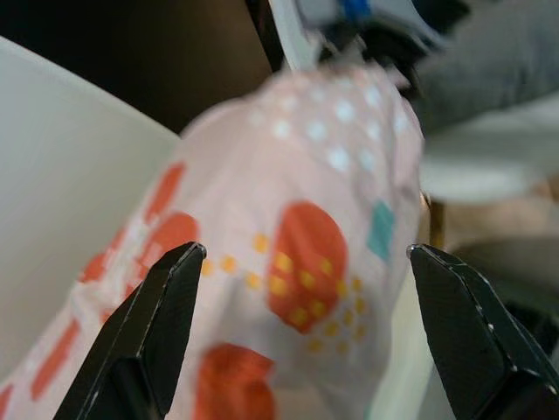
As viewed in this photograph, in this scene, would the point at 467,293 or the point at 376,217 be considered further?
the point at 376,217

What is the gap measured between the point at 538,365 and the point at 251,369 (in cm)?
11.8

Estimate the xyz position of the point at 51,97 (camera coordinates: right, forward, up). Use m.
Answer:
(-0.226, 0.347, 0.109)

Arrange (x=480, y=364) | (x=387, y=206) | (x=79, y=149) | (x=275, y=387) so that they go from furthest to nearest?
(x=79, y=149) → (x=387, y=206) → (x=275, y=387) → (x=480, y=364)

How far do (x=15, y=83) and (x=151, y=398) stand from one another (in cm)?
37.6

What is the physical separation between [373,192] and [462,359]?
148mm

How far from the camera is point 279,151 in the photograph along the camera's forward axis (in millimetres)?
207

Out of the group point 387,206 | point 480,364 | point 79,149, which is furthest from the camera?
point 79,149

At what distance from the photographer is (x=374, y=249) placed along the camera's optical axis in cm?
21.2

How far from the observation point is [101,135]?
375 millimetres

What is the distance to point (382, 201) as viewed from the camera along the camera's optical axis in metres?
0.226

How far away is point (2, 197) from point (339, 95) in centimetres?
32.4

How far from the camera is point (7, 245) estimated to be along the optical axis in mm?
340

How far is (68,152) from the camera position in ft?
1.180

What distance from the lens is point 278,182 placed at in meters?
0.195

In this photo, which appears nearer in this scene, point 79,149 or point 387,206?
point 387,206

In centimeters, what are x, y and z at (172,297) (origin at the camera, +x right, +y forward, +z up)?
(-2.7, 8.6, -2.1)

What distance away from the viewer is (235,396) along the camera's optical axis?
15.0 centimetres

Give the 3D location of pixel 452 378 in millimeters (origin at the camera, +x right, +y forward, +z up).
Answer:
(42, 88, -42)

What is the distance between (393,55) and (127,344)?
0.273 m

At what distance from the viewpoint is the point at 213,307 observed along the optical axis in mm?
161

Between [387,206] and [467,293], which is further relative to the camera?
[387,206]

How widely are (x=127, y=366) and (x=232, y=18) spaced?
90.4cm
